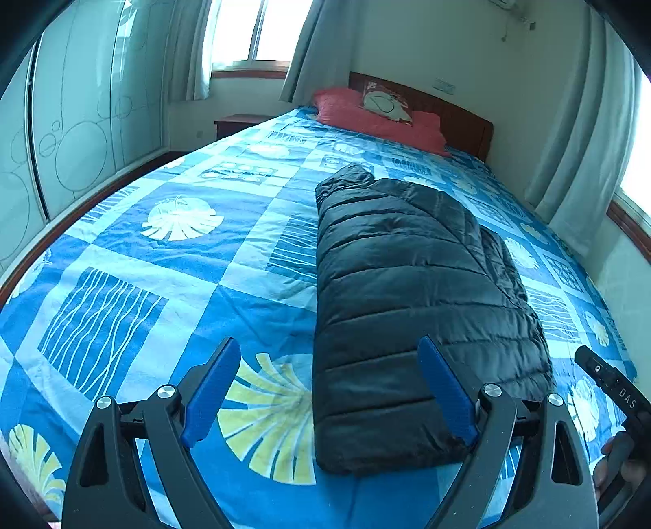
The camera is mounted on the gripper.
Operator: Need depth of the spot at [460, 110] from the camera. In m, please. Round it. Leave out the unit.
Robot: 1.34
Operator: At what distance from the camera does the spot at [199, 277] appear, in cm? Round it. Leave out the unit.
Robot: 25
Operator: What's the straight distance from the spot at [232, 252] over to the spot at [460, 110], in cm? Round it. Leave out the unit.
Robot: 190
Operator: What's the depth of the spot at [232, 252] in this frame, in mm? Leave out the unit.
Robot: 294
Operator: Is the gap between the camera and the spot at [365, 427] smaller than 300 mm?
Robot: yes
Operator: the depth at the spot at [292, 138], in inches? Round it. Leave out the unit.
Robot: 33
